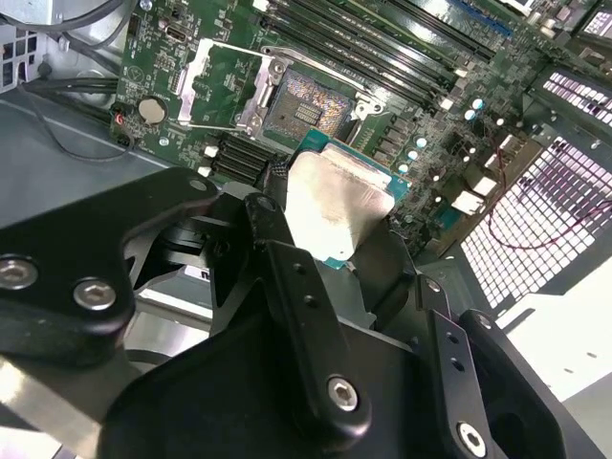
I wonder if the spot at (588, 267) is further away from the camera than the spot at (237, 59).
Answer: no
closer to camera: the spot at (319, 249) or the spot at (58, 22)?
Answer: Pretty sure it's the spot at (319, 249).
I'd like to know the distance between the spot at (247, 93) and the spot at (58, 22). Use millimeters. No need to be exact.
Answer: Estimated: 127mm.
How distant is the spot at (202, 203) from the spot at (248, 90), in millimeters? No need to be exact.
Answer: It's about 220mm.
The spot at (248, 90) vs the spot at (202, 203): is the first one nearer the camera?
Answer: no
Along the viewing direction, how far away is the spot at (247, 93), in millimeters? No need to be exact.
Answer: Close to 294mm.
